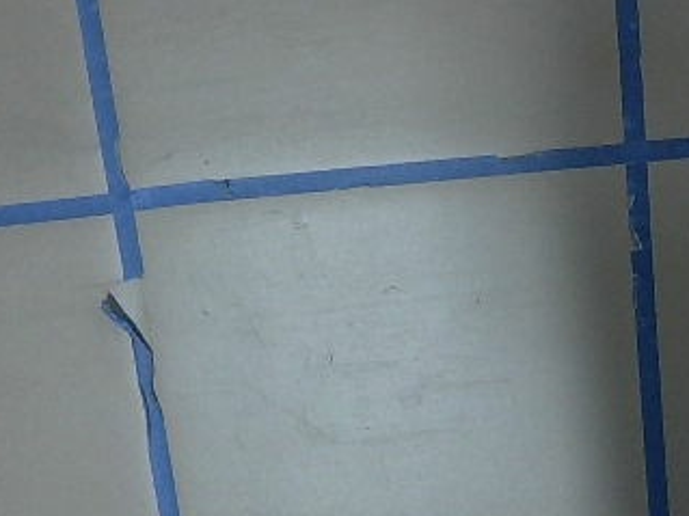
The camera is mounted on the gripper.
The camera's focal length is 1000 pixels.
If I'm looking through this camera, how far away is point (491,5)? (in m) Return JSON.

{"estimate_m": 0.445}

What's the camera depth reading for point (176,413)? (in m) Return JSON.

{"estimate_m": 0.511}

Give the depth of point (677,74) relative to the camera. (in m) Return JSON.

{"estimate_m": 0.440}

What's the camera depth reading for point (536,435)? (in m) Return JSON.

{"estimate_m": 0.488}

